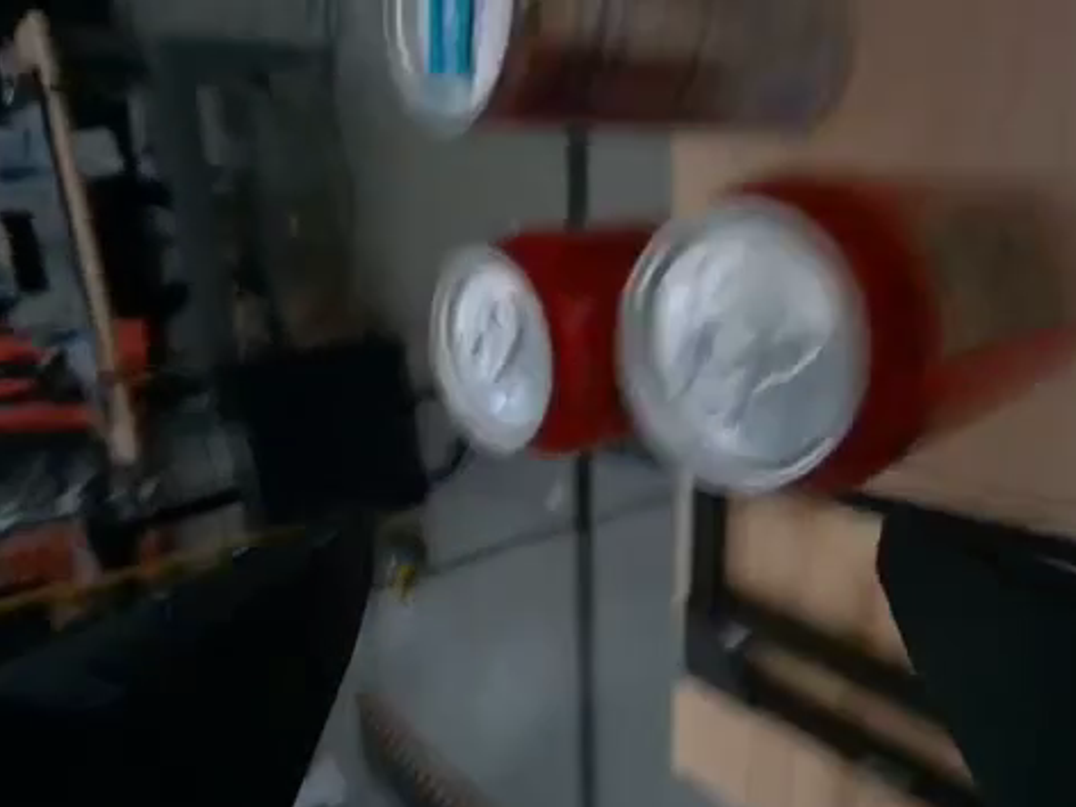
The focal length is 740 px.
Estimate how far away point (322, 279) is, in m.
2.679
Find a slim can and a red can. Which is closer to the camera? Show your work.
Slim can: pixel (851, 308), depth ≈ 11.6 cm
Red can: pixel (527, 297), depth ≈ 17.1 cm
Compare the depths: 11.6 < 17.1
Closer to the camera: slim can
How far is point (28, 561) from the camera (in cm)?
233.1
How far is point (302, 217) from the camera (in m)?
2.682
